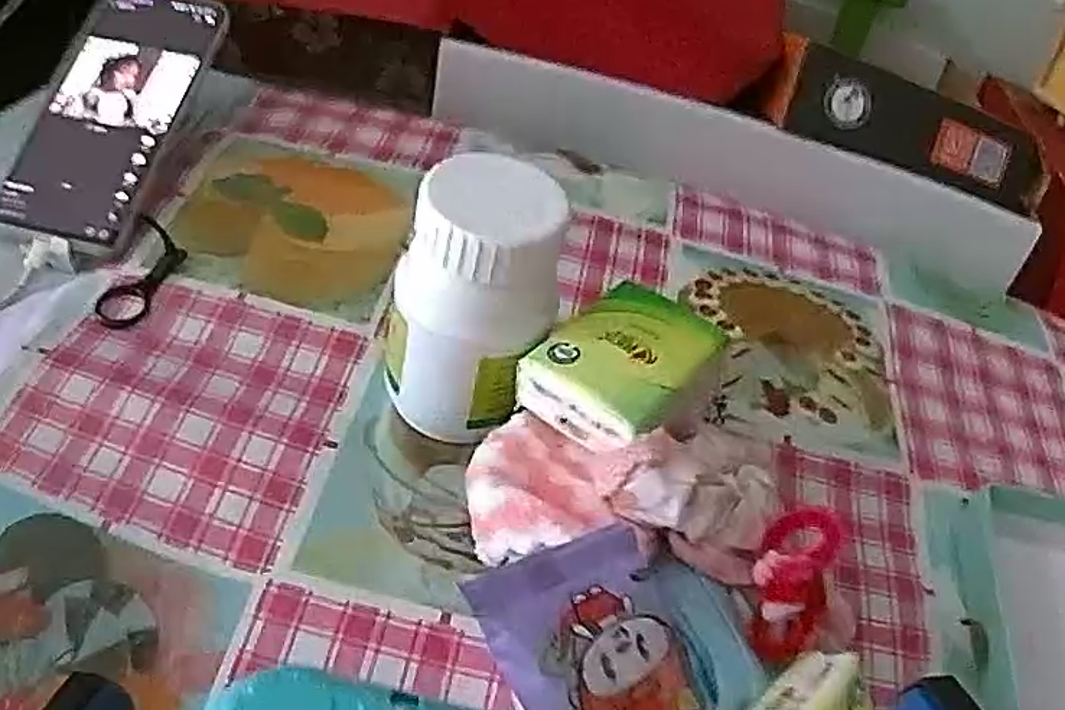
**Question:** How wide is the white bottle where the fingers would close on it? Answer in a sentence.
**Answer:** I'd say 5.7 centimeters.

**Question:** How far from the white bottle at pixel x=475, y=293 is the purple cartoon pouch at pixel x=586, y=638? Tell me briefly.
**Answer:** 12.0 centimeters

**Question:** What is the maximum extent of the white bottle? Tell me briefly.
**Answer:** Estimated 10.7 centimeters.

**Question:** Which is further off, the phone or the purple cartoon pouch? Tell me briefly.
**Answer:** Looks like the phone.

